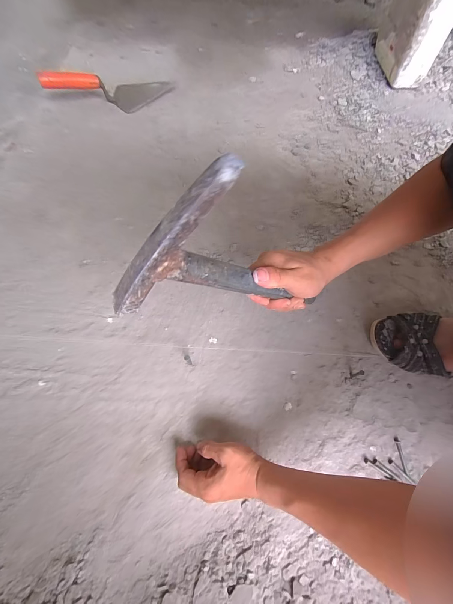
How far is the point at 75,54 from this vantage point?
0.859 meters

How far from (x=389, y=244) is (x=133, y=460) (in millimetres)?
475

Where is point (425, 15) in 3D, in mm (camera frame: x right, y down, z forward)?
(486, -689, 621)

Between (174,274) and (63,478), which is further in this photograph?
(63,478)

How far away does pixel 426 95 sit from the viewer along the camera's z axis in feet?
2.470

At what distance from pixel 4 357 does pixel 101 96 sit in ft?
2.319

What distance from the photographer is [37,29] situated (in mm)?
898

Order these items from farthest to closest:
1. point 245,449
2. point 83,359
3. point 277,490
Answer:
point 83,359 > point 245,449 > point 277,490

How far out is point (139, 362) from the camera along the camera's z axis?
1.557ft

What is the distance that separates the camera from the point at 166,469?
0.403 metres

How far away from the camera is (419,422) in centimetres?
39.9

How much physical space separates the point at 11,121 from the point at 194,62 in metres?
0.541

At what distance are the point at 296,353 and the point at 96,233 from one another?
476 mm

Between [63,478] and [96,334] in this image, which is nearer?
[63,478]

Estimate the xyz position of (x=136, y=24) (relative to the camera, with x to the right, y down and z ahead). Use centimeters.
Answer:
(-27.6, -88.2, 91.3)

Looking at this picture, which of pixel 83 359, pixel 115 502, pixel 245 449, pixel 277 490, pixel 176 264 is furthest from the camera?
pixel 83 359

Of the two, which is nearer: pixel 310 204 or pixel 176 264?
pixel 176 264

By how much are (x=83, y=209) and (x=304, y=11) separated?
1127mm

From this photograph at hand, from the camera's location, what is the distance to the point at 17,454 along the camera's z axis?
0.427 m

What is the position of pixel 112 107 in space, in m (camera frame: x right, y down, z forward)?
(-0.297, -0.516, 0.766)

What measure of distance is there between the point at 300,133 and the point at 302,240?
349 millimetres

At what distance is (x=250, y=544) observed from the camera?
1.152ft

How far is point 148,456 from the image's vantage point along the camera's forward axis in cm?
41.2
